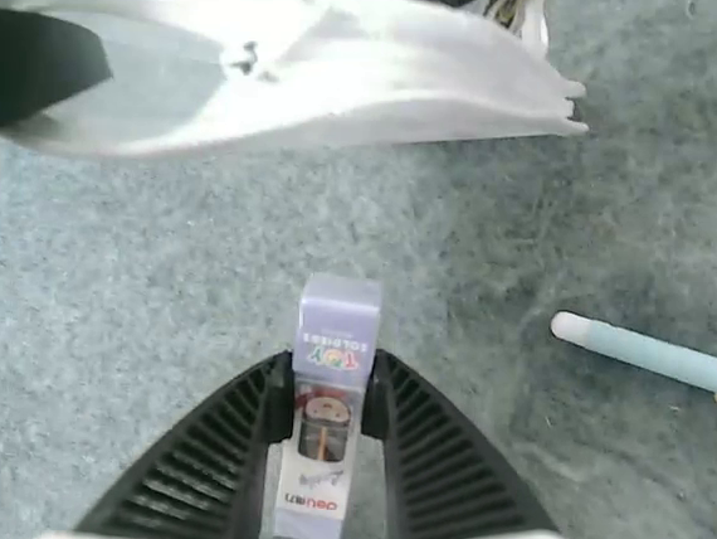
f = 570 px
[request] Estimate depth: pixel (x=605, y=412). In centimetres, please. Number only.
[reply] 22.1
[request] depth from camera for the small box at pixel (x=337, y=317)
In centimetres, please. Number only.
[reply] 12.1
[request] For this image, determine the depth of pixel (x=196, y=396). In centimetres, please. Number only.
[reply] 31.4
